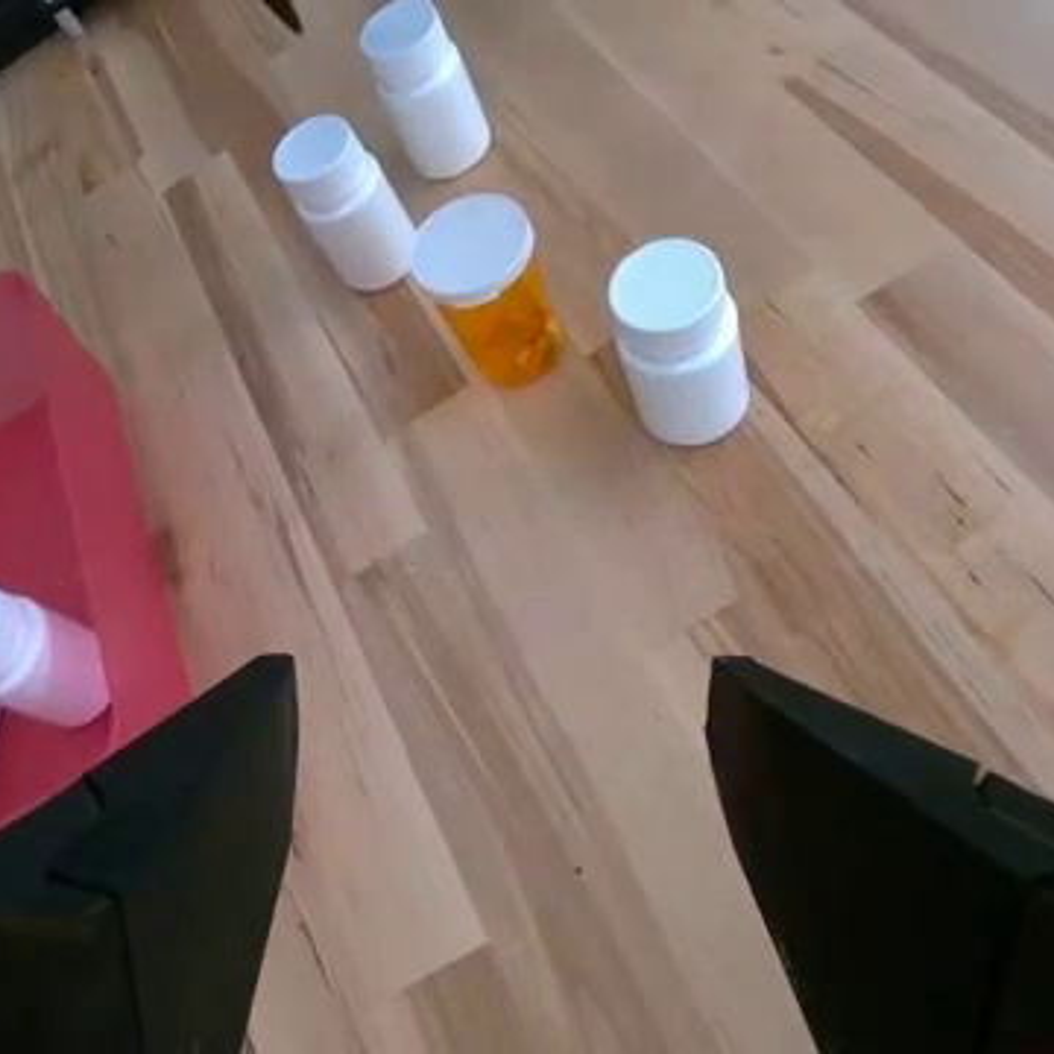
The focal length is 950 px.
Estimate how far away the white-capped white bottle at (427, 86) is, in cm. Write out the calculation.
Physical size ≈ 3.9 cm
Opposite edges: (384, 107), (466, 68)
Apparent size = sqrt((466 - 384)^2 + (107 - 68)^2) = 91 px
Distance from the camera = focal length * physical size / apparent size = 950 * 3.9 / 91 = 40.7 cm
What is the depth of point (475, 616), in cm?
34.9
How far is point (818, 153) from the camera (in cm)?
38.0
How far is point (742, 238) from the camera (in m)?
0.376
